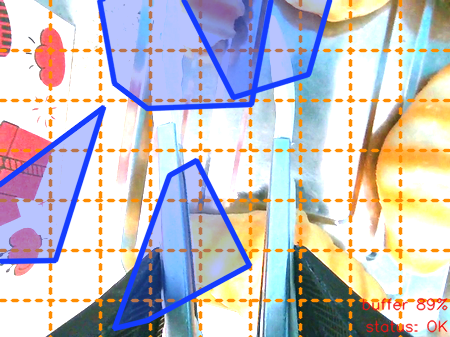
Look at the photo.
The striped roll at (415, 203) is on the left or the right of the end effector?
Right
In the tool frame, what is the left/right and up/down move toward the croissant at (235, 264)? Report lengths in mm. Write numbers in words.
Four millimetres to the right, then forty-nine millimetres down
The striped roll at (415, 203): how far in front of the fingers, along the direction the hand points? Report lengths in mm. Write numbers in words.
Sixty millimetres
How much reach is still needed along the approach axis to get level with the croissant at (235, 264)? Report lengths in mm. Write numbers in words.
Forty-three millimetres
